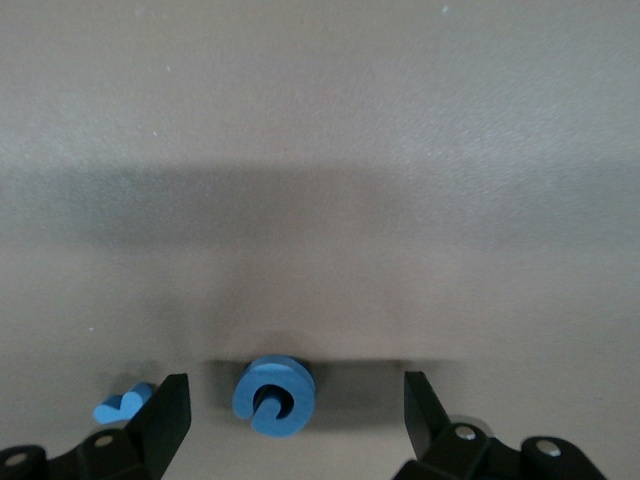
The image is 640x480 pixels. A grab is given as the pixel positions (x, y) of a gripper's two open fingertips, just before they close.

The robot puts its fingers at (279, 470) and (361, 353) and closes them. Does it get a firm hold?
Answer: No

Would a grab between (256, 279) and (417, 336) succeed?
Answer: No

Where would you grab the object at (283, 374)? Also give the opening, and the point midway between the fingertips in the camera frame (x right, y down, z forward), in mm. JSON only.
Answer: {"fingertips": [[212, 373], [340, 409]], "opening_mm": 53, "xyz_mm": [-18, 60, 155]}

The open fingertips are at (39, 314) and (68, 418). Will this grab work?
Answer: No

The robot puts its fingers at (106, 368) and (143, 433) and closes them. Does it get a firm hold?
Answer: Yes

